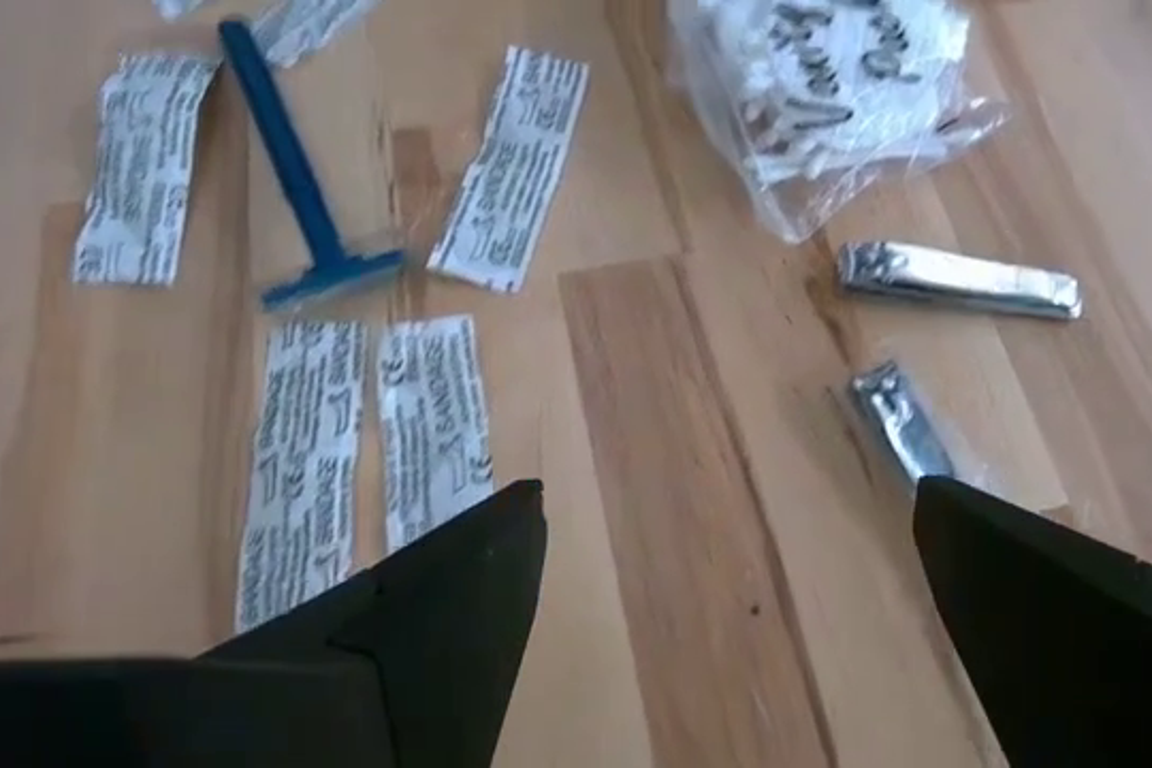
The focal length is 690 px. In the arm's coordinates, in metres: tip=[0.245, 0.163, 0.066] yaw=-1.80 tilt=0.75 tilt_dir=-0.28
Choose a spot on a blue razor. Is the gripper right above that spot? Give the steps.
Blue razor: at (301, 182)
Going straight down, the gripper lands at: (705, 566)
Gap right in the picture ≈ -0.117 m
Gap up in the picture ≈ 0.105 m
Picture right, in the arm's axes = (cos(yaw), sin(yaw)) = (cos(-1.80), sin(-1.80)) = (-0.227, -0.974)
Picture up, in the arm's axes = (-sin(yaw), cos(yaw)) = (0.974, -0.227)
Move = gap right · picture right + gap up · picture up = -0.117 · (-0.227, -0.974) + 0.105 · (0.974, -0.227) = (0.129, 0.090) m
Target = tip + move = (0.245, 0.163) + (0.129, 0.090) = (0.374, 0.253) m
Length of the move = √(0.129² + 0.090²) = 0.157 m
Lined up (within 0.02 m)? 0.157 ≥ 0.02, so no
